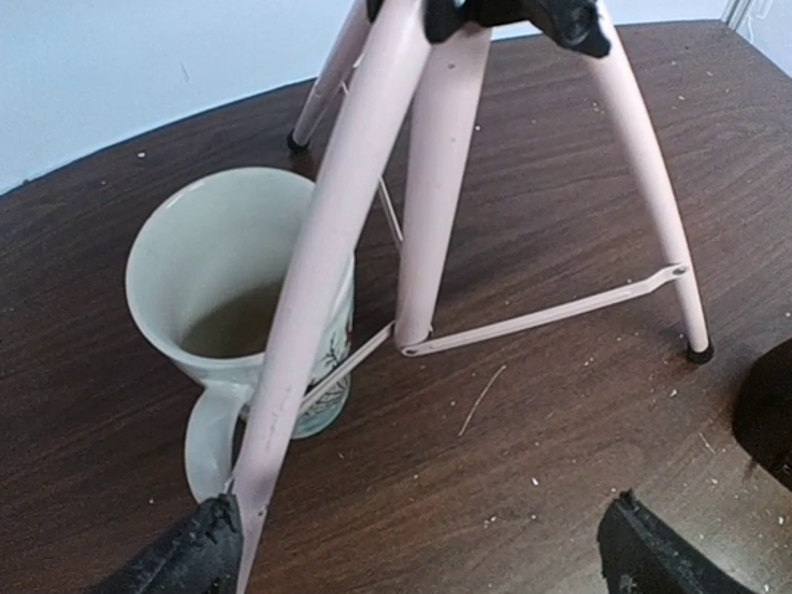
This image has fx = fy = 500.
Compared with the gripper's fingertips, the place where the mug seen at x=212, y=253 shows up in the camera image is higher.
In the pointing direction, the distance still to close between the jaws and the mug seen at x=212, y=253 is 14.3 cm.
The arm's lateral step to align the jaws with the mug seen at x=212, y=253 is 10.2 cm left.
